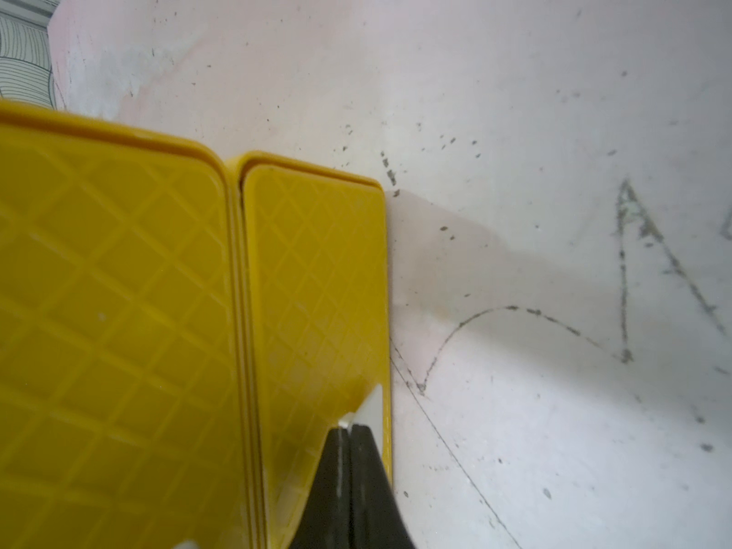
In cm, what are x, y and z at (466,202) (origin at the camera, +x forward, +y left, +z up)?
(11.9, -3.8, 2.6)

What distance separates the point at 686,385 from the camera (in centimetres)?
9.3

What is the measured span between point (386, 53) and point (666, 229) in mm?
113

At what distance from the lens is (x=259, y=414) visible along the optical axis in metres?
0.082

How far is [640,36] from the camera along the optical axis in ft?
0.291

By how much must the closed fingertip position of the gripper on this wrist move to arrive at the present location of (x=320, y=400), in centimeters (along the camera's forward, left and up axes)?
(0.7, 0.9, 1.0)

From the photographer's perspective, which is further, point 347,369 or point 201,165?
point 347,369

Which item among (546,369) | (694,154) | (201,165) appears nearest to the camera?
(201,165)

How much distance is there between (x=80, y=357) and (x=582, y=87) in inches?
5.52

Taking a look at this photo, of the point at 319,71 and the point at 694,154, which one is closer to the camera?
the point at 694,154

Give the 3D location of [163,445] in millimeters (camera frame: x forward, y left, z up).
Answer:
(62, 43, -34)

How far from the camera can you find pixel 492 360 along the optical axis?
121 mm

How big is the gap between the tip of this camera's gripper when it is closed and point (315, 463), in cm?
1.6

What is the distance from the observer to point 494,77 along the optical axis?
0.109m

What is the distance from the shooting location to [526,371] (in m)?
0.115

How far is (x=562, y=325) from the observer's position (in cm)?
10.7

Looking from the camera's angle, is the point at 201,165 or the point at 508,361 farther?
the point at 508,361

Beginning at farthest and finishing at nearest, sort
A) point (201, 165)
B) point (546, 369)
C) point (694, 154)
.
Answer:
point (546, 369)
point (694, 154)
point (201, 165)

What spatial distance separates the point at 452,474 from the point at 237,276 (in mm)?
121

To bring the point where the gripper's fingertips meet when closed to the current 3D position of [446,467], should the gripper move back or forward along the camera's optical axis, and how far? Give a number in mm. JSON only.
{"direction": "forward", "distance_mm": 41}

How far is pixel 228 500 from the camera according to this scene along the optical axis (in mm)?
76

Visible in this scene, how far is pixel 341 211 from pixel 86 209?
2.73 inches

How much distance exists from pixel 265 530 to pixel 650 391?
118mm

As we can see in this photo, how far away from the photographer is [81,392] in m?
0.050

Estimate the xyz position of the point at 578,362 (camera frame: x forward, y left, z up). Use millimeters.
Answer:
(106, -69, -26)

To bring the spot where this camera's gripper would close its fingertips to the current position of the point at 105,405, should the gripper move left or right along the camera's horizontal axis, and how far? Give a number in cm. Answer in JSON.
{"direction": "left", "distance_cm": 4.2}

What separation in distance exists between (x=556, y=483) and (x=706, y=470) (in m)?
0.039
